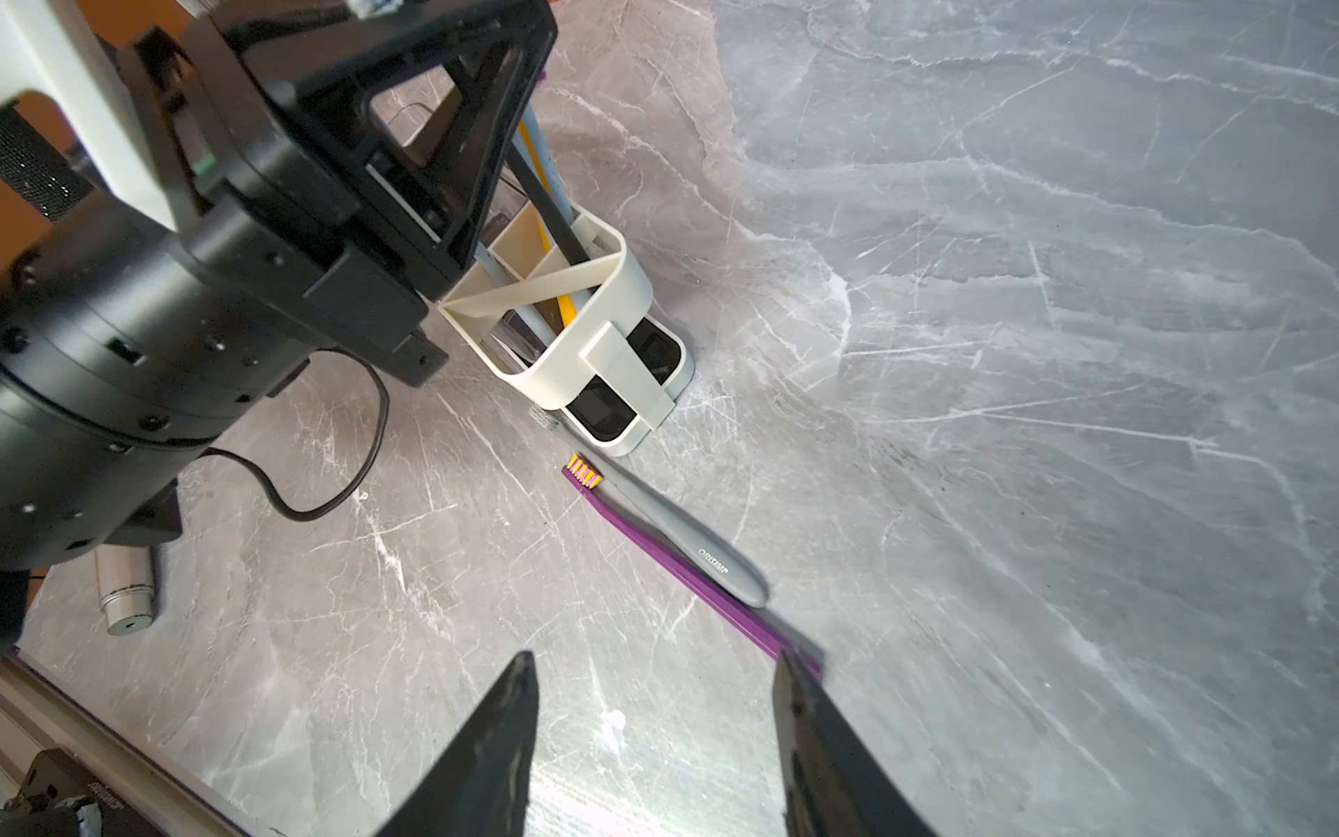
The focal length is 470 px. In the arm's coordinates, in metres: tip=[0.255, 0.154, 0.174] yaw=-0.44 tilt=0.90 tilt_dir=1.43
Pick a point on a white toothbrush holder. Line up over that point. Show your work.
White toothbrush holder: at (616, 304)
Going straight down, the gripper lands at: (765, 641)
Offset right in the image ≈ -0.045 m
Offset up in the image ≈ 0.133 m
Image right, in the arm's axes = (cos(yaw), sin(yaw)) = (cos(-0.44), sin(-0.44)) = (0.905, -0.426)
Image up, in the arm's axes = (-sin(yaw), cos(yaw)) = (0.426, 0.905)
Move = offset right * image right + offset up * image up = -0.045 * (0.905, -0.426) + 0.133 * (0.426, 0.905) = (0.016, 0.140) m
Target = tip + move = (0.255, 0.154) + (0.016, 0.140) = (0.271, 0.294) m
Length of the move = sqrt(0.016^2 + 0.140^2) = 0.141 m
Already lined up (within 0.02 m)? 0.141 >= 0.02, so no
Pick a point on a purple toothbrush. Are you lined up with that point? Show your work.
Purple toothbrush: at (736, 612)
Going straight down, the gripper lands at: (765, 641)
Offset right in the image ≈ -0.014 m
Offset up in the image ≈ 0.011 m
Image right, in the arm's axes = (cos(yaw), sin(yaw)) = (cos(-0.44), sin(-0.44)) = (0.905, -0.426)
Image up, in the arm's axes = (-sin(yaw), cos(yaw)) = (0.426, 0.905)
Move = offset right * image right + offset up * image up = -0.014 * (0.905, -0.426) + 0.011 * (0.426, 0.905) = (-0.008, 0.016) m
Target = tip + move = (0.255, 0.154) + (-0.008, 0.016) = (0.247, 0.170) m
Length of the move = sqrt((-0.008)^2 + 0.016^2) = 0.018 m
Lined up (within 0.02 m)? 0.018 < 0.02, so yes
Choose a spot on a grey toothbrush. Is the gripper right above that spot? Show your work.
Grey toothbrush: at (674, 536)
Going straight down, the gripper lands at: (765, 641)
Offset right in the image ≈ -0.047 m
Offset up in the image ≈ 0.049 m
Image right, in the arm's axes = (cos(yaw), sin(yaw)) = (cos(-0.44), sin(-0.44)) = (0.905, -0.426)
Image up, in the arm's axes = (-sin(yaw), cos(yaw)) = (0.426, 0.905)
Move = offset right * image right + offset up * image up = -0.047 * (0.905, -0.426) + 0.049 * (0.426, 0.905) = (-0.022, 0.064) m
Target = tip + move = (0.255, 0.154) + (-0.022, 0.064) = (0.233, 0.218) m
Length of the move = sqrt((-0.022)^2 + 0.064^2) = 0.068 m
Lined up (within 0.02 m)? 0.068 >= 0.02, so no
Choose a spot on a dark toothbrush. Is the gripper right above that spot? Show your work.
Dark toothbrush: at (547, 207)
Going straight down, the gripper lands at: (765, 641)
Offset right in the image ≈ -0.062 m
Offset up in the image ≈ 0.159 m
Image right, in the arm's axes = (cos(yaw), sin(yaw)) = (cos(-0.44), sin(-0.44)) = (0.905, -0.426)
Image up, in the arm's axes = (-sin(yaw), cos(yaw)) = (0.426, 0.905)
Move = offset right * image right + offset up * image up = -0.062 * (0.905, -0.426) + 0.159 * (0.426, 0.905) = (0.012, 0.170) m
Target = tip + move = (0.255, 0.154) + (0.012, 0.170) = (0.267, 0.324) m
Length of the move = sqrt(0.012^2 + 0.170^2) = 0.170 m
Lined up (within 0.02 m)? 0.170 >= 0.02, so no
